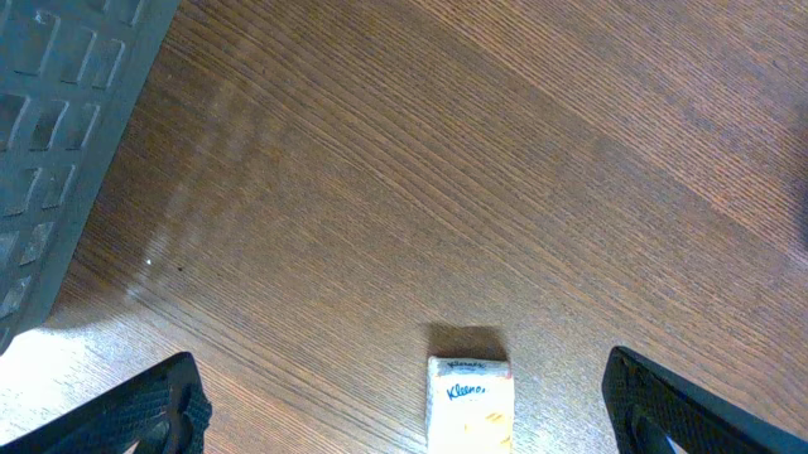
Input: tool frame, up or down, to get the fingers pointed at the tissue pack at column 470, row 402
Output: Down.
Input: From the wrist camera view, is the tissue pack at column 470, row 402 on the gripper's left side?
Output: No.
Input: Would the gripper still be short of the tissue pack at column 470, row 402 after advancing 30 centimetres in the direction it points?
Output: No.
